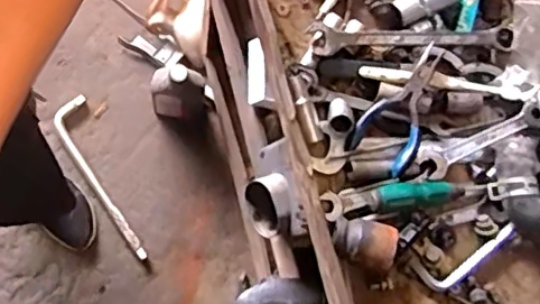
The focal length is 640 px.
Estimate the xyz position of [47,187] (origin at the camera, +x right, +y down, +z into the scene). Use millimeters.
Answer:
(-315, 51, 881)

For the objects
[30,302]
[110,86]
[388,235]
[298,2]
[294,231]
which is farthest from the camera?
[110,86]

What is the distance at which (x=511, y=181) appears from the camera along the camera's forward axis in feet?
2.350

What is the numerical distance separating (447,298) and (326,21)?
33.1 centimetres

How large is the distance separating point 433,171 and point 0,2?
0.530 metres

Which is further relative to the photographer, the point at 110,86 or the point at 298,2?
the point at 110,86

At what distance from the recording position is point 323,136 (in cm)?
73.0

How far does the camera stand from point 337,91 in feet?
2.497

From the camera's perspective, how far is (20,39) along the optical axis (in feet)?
1.154

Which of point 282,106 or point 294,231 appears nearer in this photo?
point 282,106

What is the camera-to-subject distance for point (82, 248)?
1.346 metres

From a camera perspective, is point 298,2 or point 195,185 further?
point 195,185

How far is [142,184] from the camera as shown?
55.09 inches

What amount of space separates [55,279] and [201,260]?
0.309m

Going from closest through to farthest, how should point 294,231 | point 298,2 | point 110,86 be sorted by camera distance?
point 298,2 < point 294,231 < point 110,86

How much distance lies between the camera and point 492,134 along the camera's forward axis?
759 millimetres

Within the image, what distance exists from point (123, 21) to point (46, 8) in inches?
45.93

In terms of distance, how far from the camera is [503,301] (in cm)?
73.6

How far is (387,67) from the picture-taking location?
754mm

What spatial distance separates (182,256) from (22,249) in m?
0.341

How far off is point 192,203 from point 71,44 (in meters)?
0.471

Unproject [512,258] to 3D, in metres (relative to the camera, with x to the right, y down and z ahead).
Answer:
(0.259, 0.113, 0.745)

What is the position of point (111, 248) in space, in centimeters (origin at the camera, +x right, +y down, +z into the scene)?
(-33.9, 20.5, 135.1)
